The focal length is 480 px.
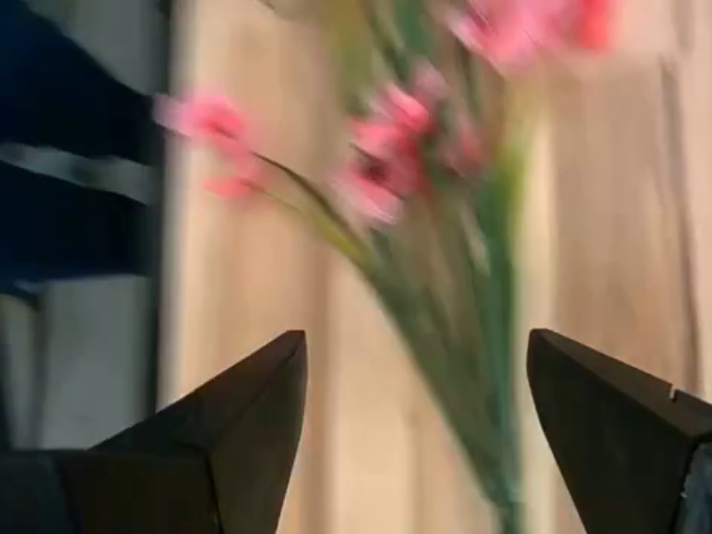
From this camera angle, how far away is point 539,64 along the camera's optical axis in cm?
16.8

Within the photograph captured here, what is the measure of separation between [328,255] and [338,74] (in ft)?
0.254

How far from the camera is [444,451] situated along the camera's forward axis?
17.9cm

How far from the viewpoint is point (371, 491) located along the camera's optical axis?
19.3 cm

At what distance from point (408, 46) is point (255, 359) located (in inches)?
5.99

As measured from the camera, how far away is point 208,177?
23.6cm

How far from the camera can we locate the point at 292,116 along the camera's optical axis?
8.50 inches

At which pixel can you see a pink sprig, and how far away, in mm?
(390, 146), 191 mm

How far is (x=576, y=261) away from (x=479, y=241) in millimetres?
34

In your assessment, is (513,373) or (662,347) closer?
(662,347)

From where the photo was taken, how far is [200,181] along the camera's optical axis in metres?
0.238

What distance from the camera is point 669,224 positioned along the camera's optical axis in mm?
149

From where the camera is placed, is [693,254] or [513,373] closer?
[693,254]

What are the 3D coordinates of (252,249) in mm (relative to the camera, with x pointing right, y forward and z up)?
(-47, 224, 8)

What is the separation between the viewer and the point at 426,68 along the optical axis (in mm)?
186

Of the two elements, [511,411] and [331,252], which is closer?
[511,411]

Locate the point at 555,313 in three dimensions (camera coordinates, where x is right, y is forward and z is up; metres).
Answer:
(0.069, 0.163, -0.016)

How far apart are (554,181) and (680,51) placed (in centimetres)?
5.5
